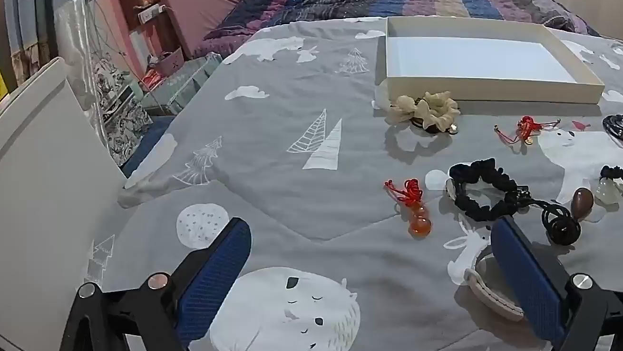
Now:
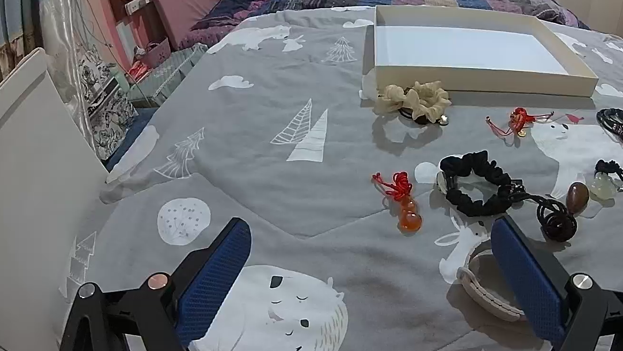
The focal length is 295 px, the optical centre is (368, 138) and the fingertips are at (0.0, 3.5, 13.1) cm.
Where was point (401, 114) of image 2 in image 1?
[412, 123]
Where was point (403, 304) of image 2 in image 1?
[413, 304]
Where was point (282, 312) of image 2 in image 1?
[298, 311]
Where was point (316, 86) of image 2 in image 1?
[330, 96]
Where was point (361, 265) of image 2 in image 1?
[373, 267]
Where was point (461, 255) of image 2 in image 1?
[468, 258]
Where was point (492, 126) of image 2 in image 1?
[500, 135]
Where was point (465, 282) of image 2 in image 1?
[472, 283]
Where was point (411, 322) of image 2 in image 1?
[420, 321]
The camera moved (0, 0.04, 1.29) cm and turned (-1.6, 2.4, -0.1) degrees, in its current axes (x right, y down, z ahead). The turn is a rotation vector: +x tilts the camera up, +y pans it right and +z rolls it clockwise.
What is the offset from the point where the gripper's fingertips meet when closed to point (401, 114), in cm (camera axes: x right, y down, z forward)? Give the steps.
Match in image 1: (412, 123)
Lens distortion: small
Without the rotation = (412, 123) rotated by (1.6, -2.4, 0.1) degrees = (400, 115)
Shift in x = 400 − 401 = -1 px, too small to triangulate
Depth by eye ≈ 32.1 cm
Right of the camera = (x − centre x) × depth / focal length = (401 − 368) × 32.1 / 295 = 3.6 cm
Down from the camera = (y − centre y) × depth / focal length = (114 − 138) × 32.1 / 295 = -2.6 cm
From the fingertips = (right, down, depth) − fingertips = (3.6, -2.6, 32.1) − (0.0, 3.5, 13.1) = (3.6, -6.1, 19.0) cm
Is that point where the fingertips would close? no
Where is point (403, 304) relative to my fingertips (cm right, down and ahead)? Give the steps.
Match in image 1: (413, 304)
Lens distortion: too large to triangulate
Depth by eye ≈ 17.5 cm
Right of the camera ≈ 2.3 cm
Down from the camera ≈ 11.1 cm
From the fingertips = (right, down, depth) − fingertips = (2.3, 11.1, 17.5) − (0.0, 3.5, 13.1) = (2.3, 7.6, 4.4) cm
Is that point where the fingertips would close? no
